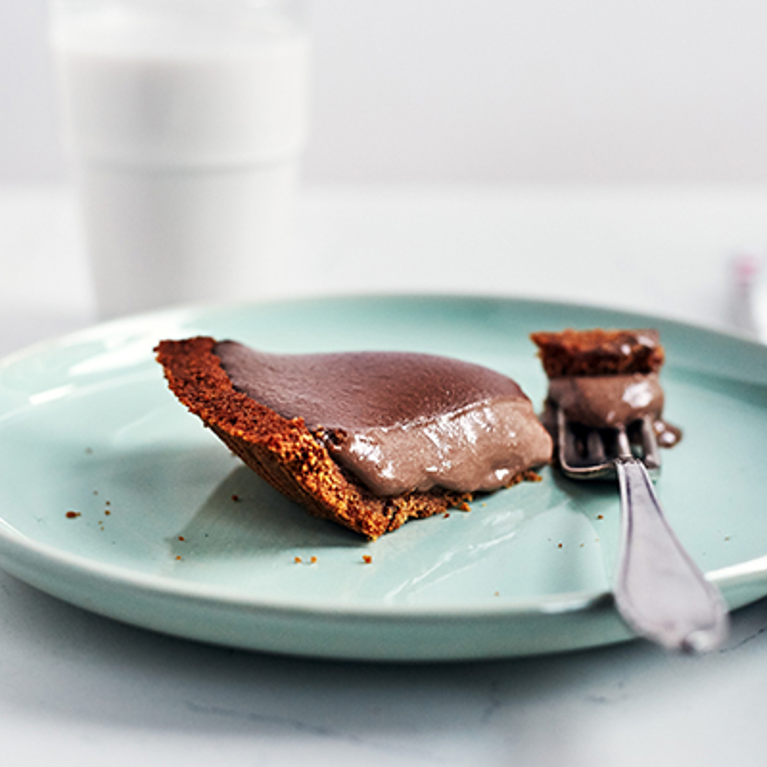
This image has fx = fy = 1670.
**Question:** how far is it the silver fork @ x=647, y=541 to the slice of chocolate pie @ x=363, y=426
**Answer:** 77 mm

